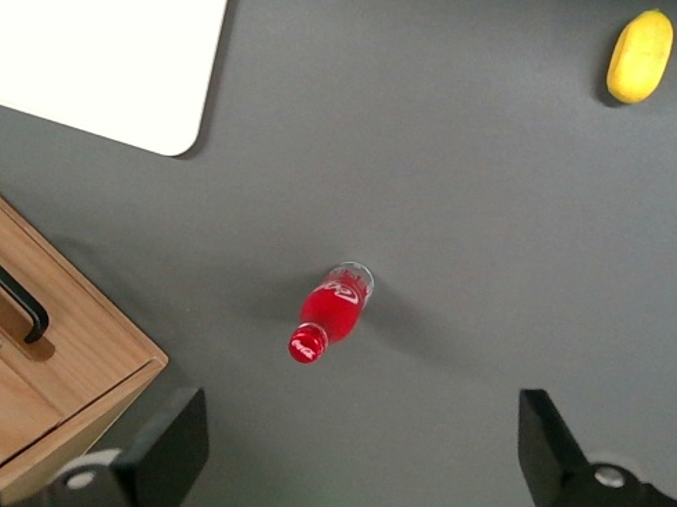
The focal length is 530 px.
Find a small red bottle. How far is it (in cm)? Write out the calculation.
Position in the image: (335, 303)
Edge pixels: (308, 298), (352, 327)
Size in pixels = √((352 - 308)² + (327 - 298)²) = 53 px
Actual size ≈ 4.9 cm
Distance = focal length · actual size / size in pixels = 530 · 4.9 / 53 = 49.0 cm
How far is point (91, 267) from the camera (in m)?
0.654
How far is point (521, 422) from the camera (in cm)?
13.7
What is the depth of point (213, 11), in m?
0.582
